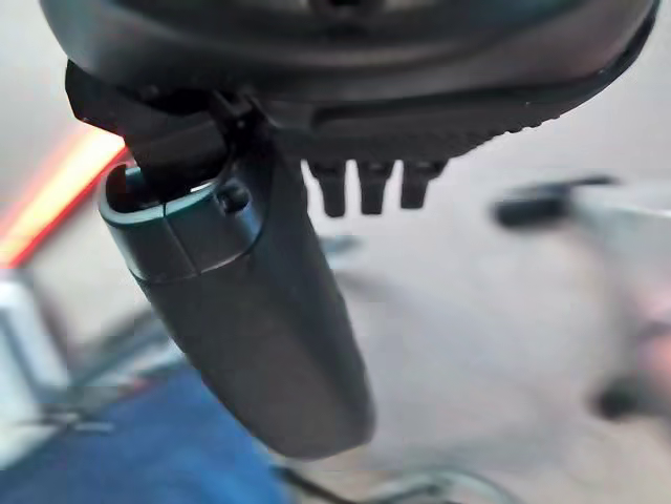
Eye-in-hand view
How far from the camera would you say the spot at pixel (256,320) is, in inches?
The spot at pixel (256,320) sits about 2.8 inches away.

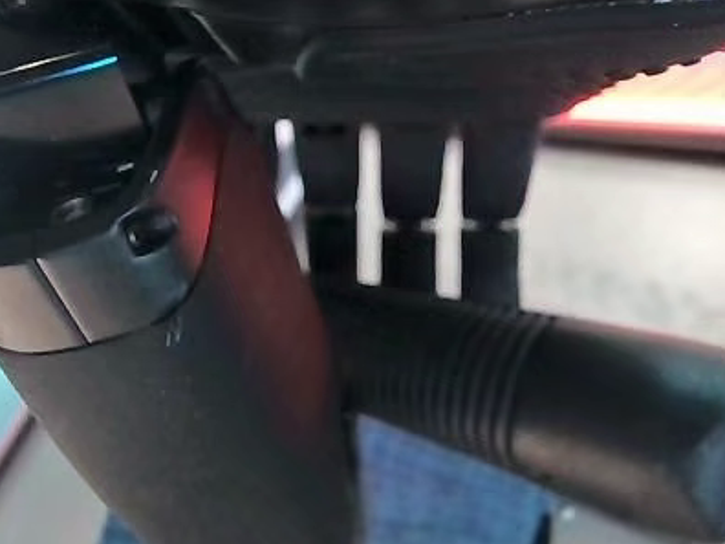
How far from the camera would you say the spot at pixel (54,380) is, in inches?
The spot at pixel (54,380) sits about 2.5 inches away.

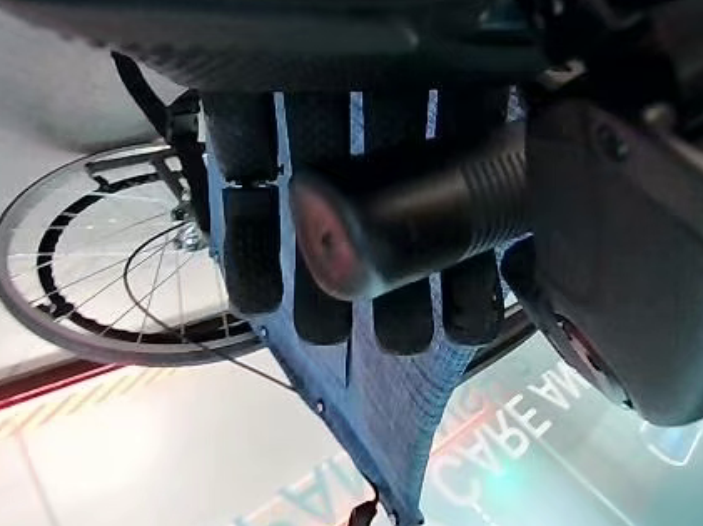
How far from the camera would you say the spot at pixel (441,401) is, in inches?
The spot at pixel (441,401) sits about 11.1 inches away.

